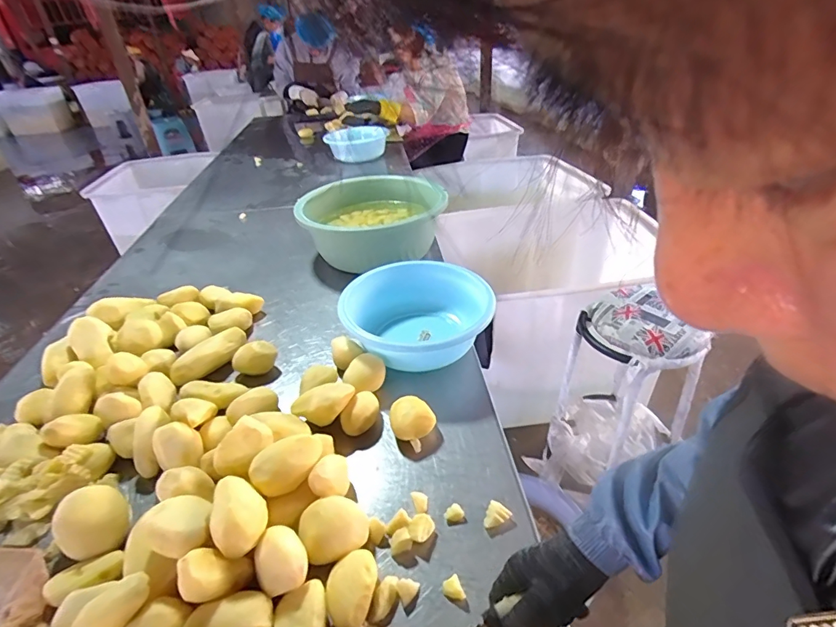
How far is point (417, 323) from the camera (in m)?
0.81
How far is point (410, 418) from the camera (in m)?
0.67
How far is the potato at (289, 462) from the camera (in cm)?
58.1
